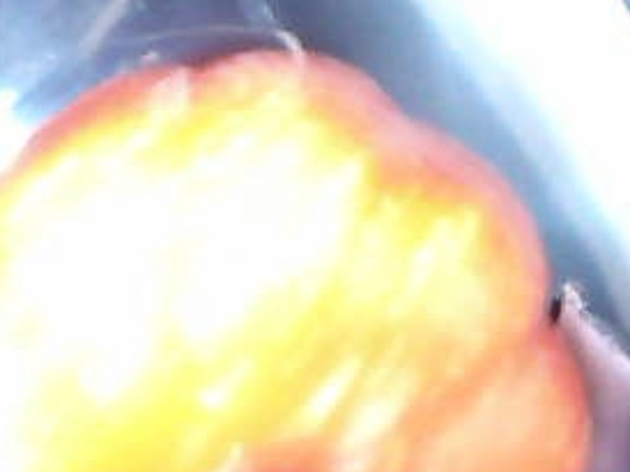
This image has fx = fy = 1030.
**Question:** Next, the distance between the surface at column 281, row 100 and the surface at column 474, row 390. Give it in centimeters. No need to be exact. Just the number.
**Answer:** 3

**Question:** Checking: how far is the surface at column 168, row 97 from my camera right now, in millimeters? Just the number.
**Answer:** 100

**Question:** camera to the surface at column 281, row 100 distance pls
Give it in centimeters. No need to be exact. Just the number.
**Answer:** 10

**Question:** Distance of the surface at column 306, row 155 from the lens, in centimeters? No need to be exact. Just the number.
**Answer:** 10

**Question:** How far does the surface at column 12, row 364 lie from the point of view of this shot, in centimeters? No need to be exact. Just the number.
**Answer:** 9

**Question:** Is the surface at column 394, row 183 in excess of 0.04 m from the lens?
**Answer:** yes

